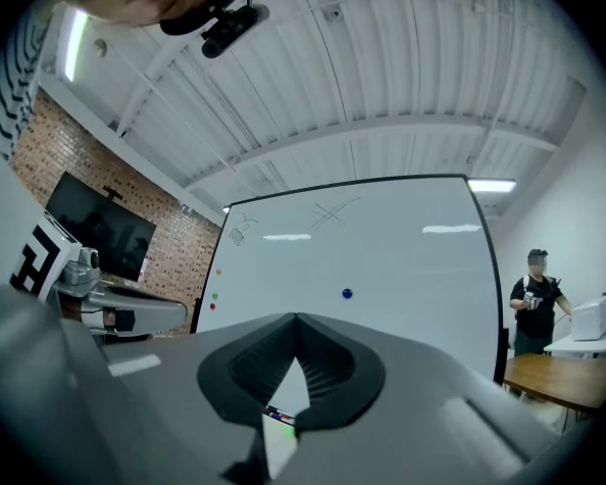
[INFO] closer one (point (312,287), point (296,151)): point (312,287)
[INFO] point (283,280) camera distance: 550 millimeters
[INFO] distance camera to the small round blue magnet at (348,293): 453 millimeters
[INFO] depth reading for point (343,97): 1101 millimeters
